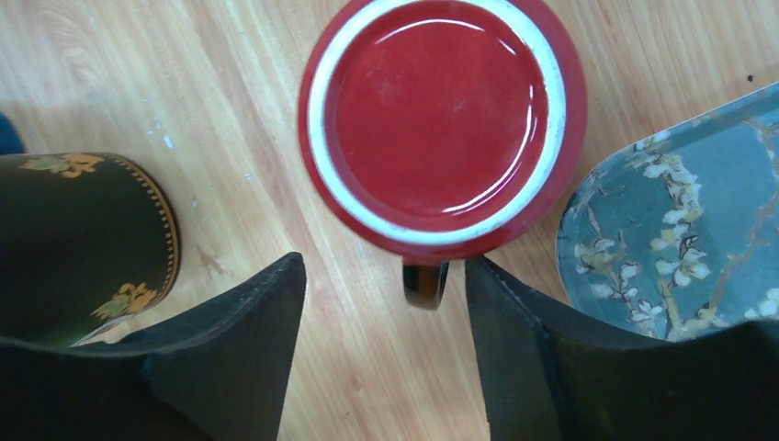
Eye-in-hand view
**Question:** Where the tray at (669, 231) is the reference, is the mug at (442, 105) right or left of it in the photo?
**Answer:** left

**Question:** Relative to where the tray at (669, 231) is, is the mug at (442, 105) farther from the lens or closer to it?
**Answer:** closer

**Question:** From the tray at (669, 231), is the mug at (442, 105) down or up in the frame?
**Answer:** up

